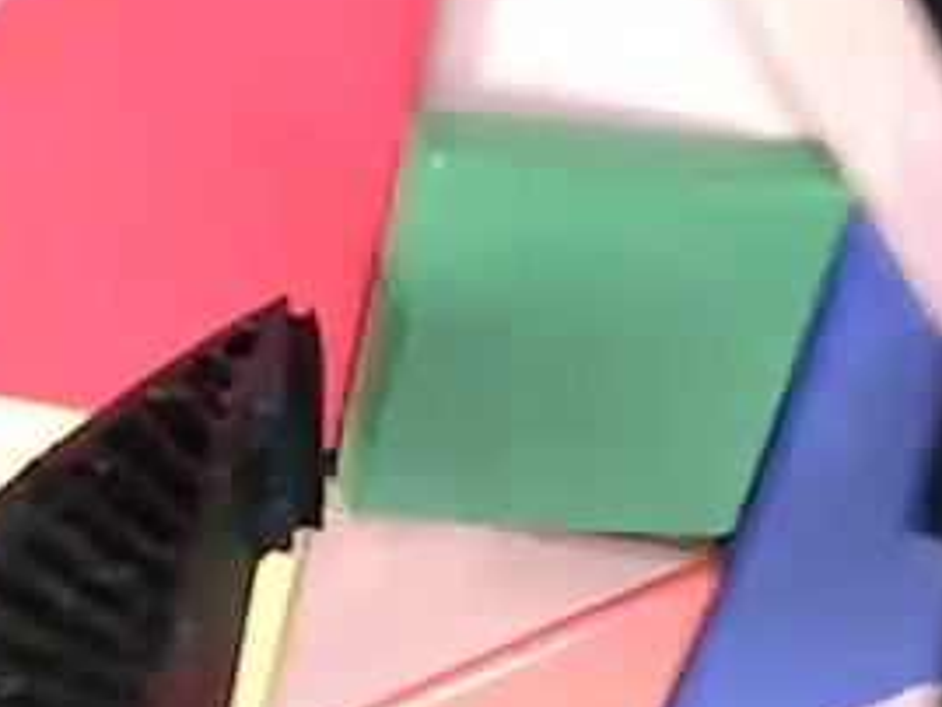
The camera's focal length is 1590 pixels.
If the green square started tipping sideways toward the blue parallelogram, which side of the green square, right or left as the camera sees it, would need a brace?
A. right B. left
A
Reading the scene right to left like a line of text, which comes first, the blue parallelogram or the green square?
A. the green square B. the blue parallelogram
B
